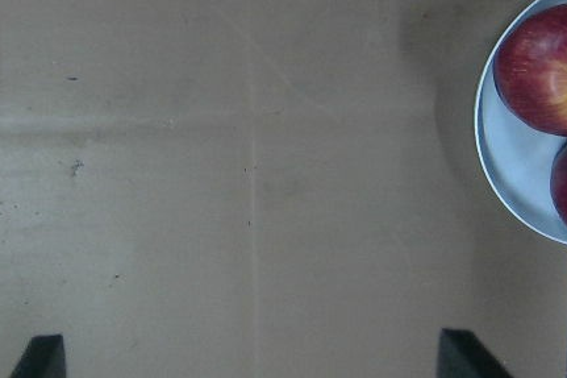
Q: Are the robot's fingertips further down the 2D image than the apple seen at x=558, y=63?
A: yes
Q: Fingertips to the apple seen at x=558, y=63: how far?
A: 0.279 m
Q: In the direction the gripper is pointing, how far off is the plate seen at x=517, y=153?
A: 0.259 m
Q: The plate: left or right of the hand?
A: right
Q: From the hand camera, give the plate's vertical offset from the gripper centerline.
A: up 0.014 m
